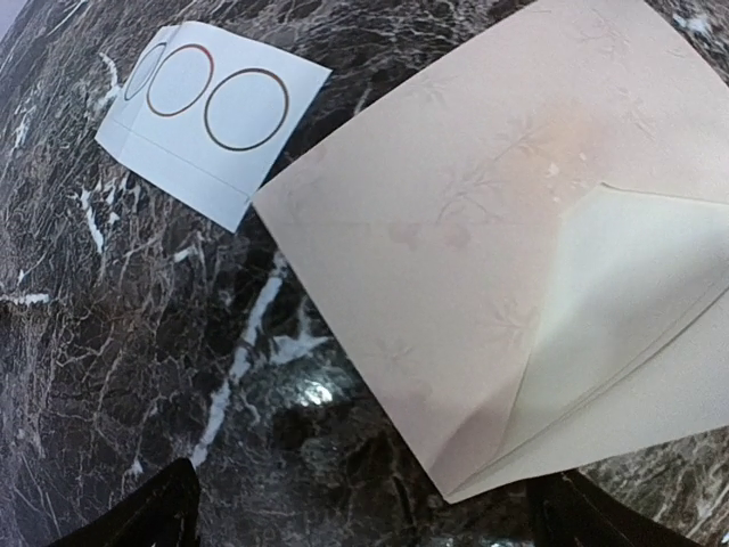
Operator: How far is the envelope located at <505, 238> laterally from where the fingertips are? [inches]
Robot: Maybe 1.5 in right.
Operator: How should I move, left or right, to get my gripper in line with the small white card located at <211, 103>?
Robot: left
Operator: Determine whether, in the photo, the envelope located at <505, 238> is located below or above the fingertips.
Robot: The envelope located at <505, 238> appears above the fingertips in the photo.
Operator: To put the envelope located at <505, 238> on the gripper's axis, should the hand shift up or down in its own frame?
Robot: You'd move up.
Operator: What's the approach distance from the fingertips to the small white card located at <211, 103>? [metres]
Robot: The small white card located at <211, 103>: 0.082 m.
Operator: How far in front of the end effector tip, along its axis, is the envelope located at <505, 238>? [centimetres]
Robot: The envelope located at <505, 238>: 3.5 cm.
